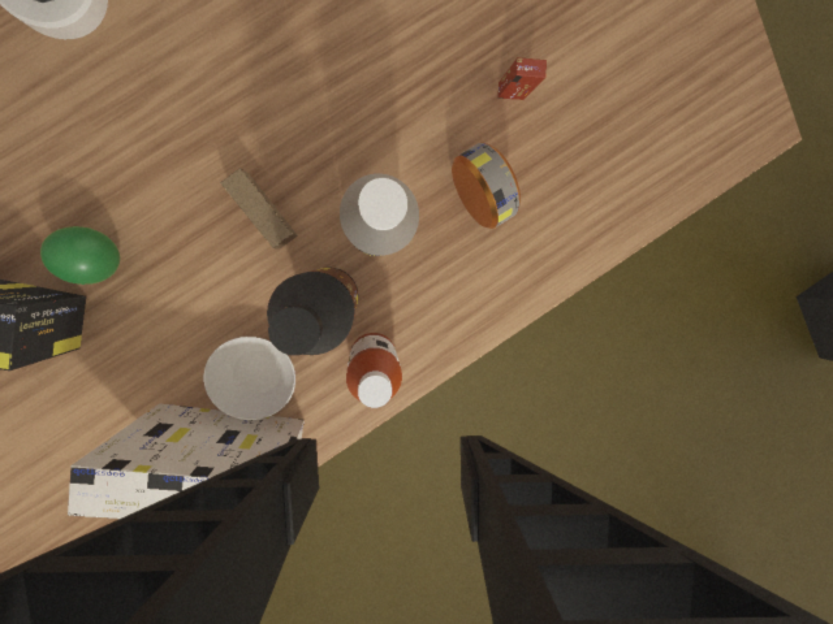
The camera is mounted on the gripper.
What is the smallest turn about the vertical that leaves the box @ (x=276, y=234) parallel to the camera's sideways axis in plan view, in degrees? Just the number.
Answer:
54
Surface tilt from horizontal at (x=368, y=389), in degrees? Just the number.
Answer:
1
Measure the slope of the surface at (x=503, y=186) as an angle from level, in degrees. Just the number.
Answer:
11
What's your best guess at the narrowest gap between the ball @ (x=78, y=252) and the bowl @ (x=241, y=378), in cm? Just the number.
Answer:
12.5
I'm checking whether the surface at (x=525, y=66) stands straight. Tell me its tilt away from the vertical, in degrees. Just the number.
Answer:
89
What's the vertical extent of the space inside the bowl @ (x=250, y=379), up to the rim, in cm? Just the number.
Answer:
2.3
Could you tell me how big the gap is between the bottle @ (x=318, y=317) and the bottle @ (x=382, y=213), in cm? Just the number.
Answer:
3.1
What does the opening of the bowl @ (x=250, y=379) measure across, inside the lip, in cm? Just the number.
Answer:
9.3
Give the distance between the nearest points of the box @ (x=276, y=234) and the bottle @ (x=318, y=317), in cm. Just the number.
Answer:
4.2
